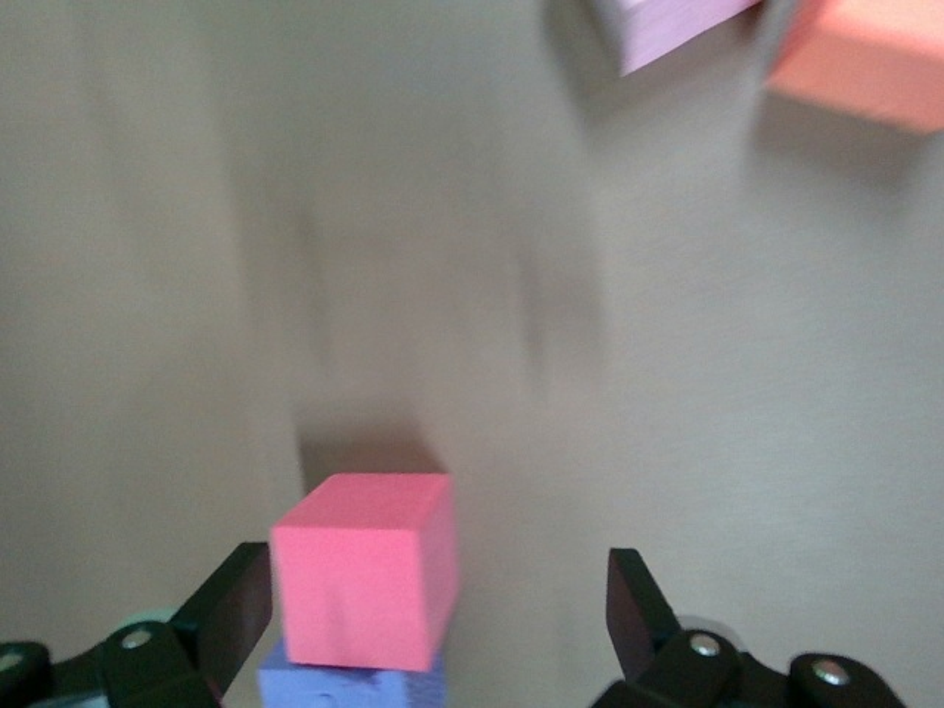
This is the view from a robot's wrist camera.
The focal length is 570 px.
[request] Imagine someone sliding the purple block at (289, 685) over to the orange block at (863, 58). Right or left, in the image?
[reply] Right
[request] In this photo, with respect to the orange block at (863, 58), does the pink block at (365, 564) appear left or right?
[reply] Left
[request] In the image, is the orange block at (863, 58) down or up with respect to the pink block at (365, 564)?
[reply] Up
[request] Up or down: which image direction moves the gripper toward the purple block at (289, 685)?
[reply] Down
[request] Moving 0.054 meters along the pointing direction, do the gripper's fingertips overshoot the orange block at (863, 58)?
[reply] Yes
